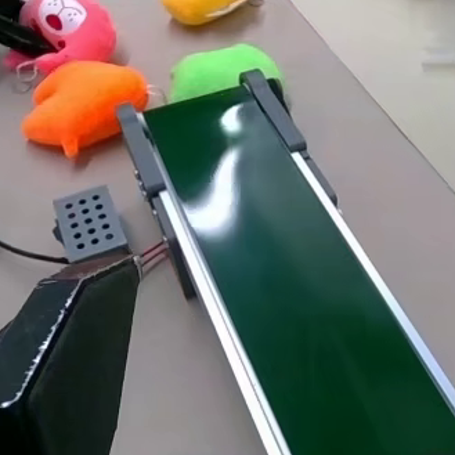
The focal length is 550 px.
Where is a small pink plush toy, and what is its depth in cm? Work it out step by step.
Location: (75, 24)
Opposite edges: (32, 28), (115, 44)
Apparent size = √((115 - 32)² + (44 - 28)²) = 85 px
True size ≈ 7.3 cm
Distance = focal length · true size / apparent size = 550 · 7.3 / 85 = 47.2 cm
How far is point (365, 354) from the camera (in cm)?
26.4
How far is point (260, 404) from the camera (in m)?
0.250
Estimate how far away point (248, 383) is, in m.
0.256
